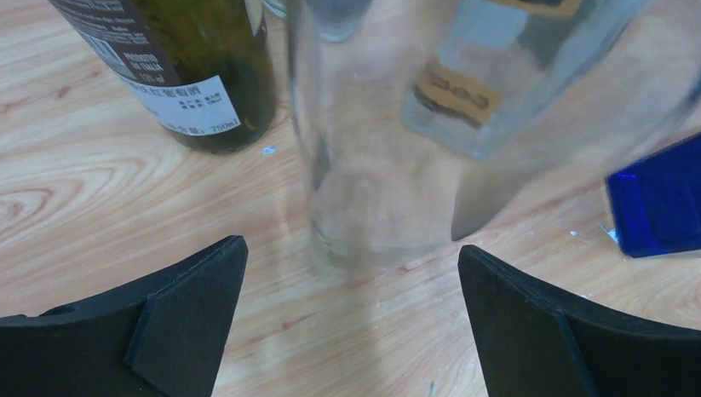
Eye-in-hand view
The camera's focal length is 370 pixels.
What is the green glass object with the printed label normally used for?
Holding a drink, such as wine
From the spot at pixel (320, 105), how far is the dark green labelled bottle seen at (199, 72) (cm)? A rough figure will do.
11cm
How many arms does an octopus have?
Eight
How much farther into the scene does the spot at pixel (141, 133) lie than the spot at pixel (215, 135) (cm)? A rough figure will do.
3cm
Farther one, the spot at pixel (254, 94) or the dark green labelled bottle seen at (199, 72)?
The spot at pixel (254, 94)
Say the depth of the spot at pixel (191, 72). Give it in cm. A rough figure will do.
15cm
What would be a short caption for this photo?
Gripper reaching toward clear glassware
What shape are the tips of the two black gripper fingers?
They are wedge-like, narrowing toward blunt, rounded ends.
